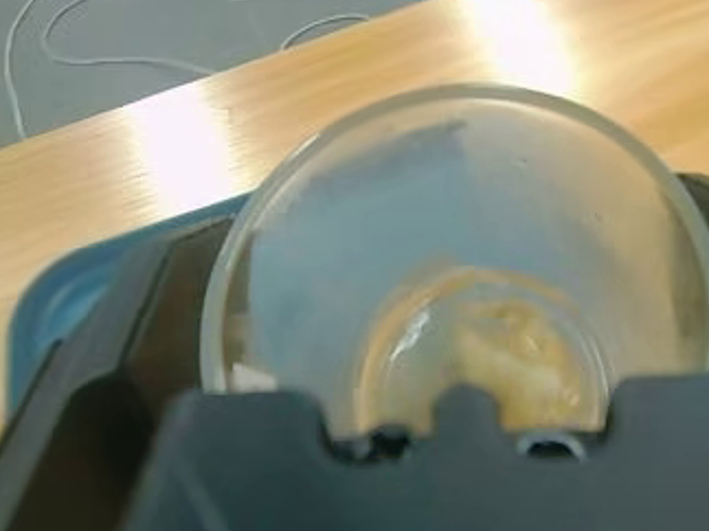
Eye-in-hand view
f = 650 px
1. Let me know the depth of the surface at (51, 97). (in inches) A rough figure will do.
Approximately 63 in.
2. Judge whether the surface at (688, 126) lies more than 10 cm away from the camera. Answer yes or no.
Yes.
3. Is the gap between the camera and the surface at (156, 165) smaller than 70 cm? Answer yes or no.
Yes.
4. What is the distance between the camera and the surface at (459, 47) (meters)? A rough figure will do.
Approximately 0.34 m.
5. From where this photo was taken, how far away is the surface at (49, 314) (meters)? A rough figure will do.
Approximately 0.31 m.
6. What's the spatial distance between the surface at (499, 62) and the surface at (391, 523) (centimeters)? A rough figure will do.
Approximately 31 cm.
